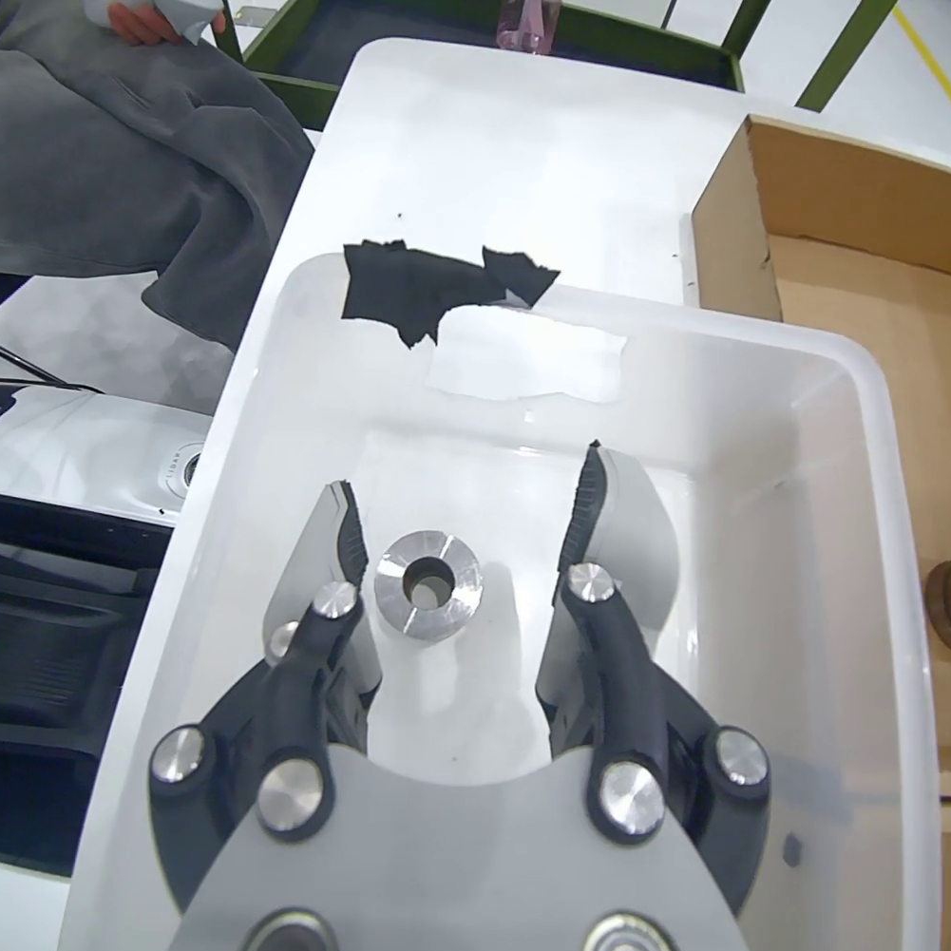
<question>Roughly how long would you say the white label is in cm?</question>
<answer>7.1 centimeters.</answer>
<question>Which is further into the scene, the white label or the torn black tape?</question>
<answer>The white label.</answer>
